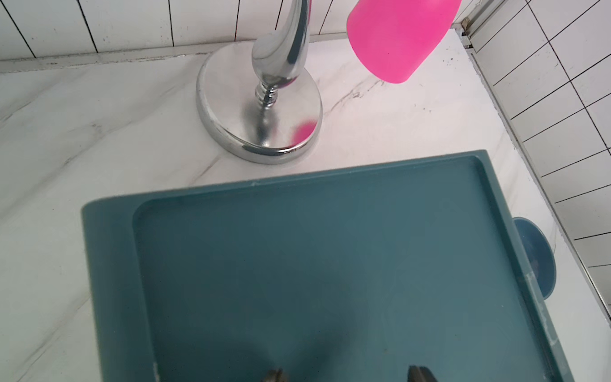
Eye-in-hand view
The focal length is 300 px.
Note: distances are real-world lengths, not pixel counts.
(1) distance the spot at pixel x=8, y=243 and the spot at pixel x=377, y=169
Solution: Roughly 30.2 cm.
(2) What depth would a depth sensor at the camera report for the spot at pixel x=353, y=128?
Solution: Roughly 42.4 cm.
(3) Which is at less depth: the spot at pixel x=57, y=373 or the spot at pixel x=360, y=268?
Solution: The spot at pixel x=360, y=268.
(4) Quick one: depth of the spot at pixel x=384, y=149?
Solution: Roughly 43.5 cm.
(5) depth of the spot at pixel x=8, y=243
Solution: Roughly 26.4 cm.
